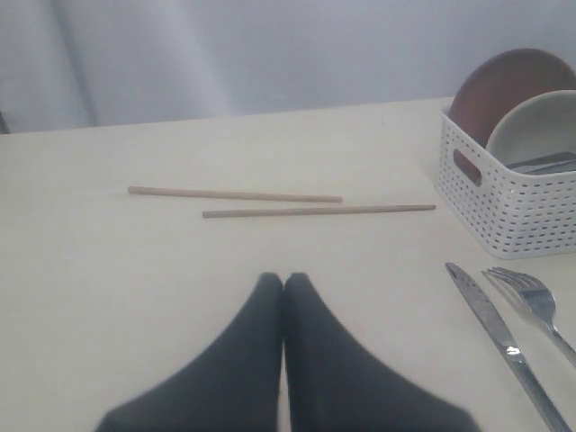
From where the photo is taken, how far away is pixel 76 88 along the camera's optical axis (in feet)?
2.29

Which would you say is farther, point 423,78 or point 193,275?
point 423,78

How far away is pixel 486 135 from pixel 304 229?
20.7cm

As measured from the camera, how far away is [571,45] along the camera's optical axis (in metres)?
0.71

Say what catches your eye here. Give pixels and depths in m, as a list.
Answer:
- basket (504, 207): 0.362 m
- knife (499, 334): 0.325 m
- chopsticks (235, 194): 0.492 m

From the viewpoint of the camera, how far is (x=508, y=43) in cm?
69.6

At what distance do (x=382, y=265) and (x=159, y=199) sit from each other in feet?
0.84

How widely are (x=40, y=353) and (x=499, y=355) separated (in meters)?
0.33

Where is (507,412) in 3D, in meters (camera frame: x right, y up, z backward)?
(0.137, -0.135, -0.278)

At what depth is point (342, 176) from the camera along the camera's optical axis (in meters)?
0.52

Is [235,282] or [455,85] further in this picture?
[455,85]

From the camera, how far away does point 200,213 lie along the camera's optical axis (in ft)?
1.55

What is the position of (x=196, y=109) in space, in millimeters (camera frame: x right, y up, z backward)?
(-147, 143, -729)

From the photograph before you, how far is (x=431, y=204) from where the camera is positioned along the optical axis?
0.46m

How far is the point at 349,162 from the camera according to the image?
0.55 meters

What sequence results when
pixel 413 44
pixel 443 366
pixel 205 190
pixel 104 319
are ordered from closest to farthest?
pixel 443 366, pixel 104 319, pixel 205 190, pixel 413 44

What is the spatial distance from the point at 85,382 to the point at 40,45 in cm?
51.5

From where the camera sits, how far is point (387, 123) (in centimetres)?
63.4
